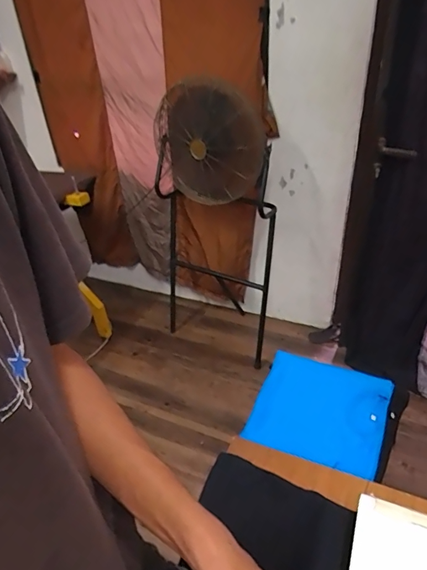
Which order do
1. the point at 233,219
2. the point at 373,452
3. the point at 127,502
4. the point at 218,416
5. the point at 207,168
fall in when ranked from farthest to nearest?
the point at 233,219 → the point at 218,416 → the point at 207,168 → the point at 373,452 → the point at 127,502

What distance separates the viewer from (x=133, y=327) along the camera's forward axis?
2.359 meters

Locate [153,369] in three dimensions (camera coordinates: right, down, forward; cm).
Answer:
(-30.7, 43.4, 206.0)

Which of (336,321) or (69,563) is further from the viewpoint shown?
(336,321)

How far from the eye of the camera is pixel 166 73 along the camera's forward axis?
1.594m

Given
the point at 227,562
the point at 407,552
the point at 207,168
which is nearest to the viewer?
the point at 227,562

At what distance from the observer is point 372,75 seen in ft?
4.372

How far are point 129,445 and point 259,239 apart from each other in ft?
5.586

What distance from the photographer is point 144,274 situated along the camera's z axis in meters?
2.532

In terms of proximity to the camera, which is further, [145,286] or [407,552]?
[145,286]

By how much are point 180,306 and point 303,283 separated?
731 millimetres

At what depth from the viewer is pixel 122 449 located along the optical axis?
0.371m

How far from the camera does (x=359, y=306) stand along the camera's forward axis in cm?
205.4

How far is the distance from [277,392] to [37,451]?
96.3 cm

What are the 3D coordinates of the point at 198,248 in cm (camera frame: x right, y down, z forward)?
(-8.1, -19.4, 215.7)

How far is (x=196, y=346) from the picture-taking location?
7.055 feet

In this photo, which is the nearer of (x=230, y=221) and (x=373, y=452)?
(x=373, y=452)

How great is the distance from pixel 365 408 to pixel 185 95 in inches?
49.96

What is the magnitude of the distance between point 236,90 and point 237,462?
1.257m

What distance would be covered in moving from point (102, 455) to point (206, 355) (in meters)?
1.741

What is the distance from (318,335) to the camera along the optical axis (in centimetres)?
214.7

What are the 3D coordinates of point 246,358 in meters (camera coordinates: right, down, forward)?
(0.168, 0.376, 2.052)

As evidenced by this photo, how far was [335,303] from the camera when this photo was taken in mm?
2128
